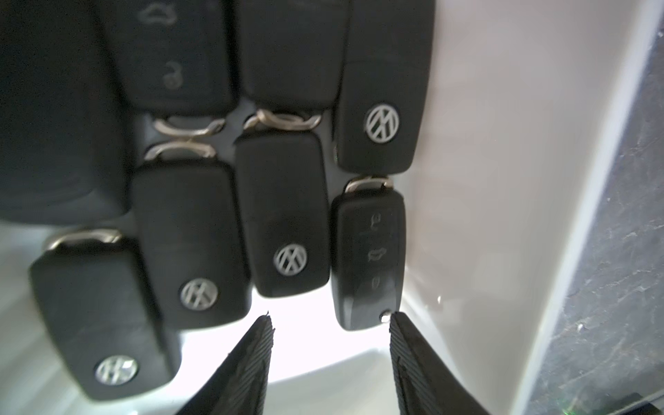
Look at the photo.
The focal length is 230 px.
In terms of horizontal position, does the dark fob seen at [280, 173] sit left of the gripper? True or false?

True

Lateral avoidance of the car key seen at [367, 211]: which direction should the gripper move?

Left

